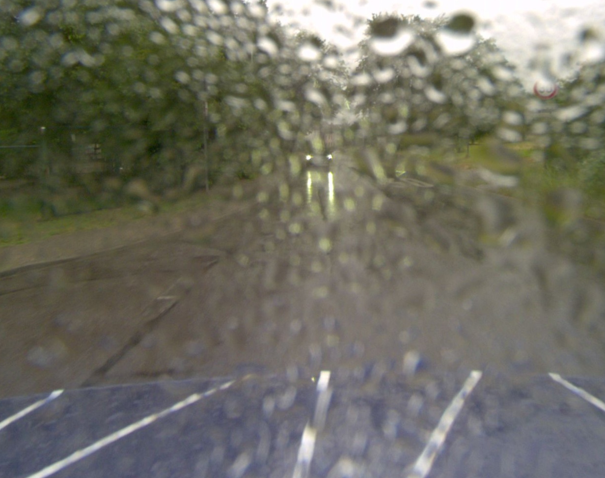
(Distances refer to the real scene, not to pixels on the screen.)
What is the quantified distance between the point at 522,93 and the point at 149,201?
44185 mm

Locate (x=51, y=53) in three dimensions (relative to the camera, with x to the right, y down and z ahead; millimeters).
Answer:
(-8514, -6279, 14717)

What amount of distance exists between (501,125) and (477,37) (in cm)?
1022

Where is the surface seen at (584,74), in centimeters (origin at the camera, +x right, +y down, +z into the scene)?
(828, -472, 1197)

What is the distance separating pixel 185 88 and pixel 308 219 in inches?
194

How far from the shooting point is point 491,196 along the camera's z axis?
39.4ft

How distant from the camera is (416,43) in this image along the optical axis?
35.3 m

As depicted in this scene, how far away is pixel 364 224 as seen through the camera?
8811 millimetres

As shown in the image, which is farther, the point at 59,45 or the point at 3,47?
the point at 59,45

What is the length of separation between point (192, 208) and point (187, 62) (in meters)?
4.01

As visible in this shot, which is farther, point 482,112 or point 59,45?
point 482,112

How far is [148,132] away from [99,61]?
3.24 metres

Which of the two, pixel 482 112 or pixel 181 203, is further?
pixel 482 112

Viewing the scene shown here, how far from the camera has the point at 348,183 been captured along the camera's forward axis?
16427 mm

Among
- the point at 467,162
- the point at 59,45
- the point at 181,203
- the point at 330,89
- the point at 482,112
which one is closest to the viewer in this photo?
the point at 181,203

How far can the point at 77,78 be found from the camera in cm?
1527

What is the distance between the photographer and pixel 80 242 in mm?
8700

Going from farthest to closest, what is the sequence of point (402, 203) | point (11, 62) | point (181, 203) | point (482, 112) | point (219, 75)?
point (482, 112) → point (11, 62) → point (219, 75) → point (181, 203) → point (402, 203)

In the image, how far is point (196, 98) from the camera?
12375 mm

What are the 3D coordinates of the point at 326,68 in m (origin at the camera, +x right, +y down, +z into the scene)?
(3.06, -21.18, 52.98)

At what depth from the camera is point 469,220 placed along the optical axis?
28.4 ft

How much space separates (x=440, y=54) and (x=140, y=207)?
33678 millimetres

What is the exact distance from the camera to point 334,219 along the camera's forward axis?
30.6 feet
